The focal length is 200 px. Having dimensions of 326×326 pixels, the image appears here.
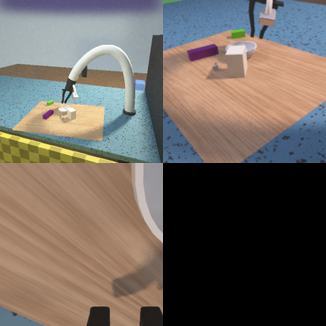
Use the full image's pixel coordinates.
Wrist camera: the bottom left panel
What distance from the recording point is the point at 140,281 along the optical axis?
0.453 ft

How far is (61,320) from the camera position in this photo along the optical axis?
5.70 inches

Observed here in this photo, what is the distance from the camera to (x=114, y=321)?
0.509 ft

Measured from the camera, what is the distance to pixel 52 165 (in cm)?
9.4

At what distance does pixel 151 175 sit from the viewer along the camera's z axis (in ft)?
0.313

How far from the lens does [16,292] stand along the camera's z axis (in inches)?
4.99

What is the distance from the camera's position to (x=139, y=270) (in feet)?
0.437

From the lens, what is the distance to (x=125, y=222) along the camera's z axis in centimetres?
11.3
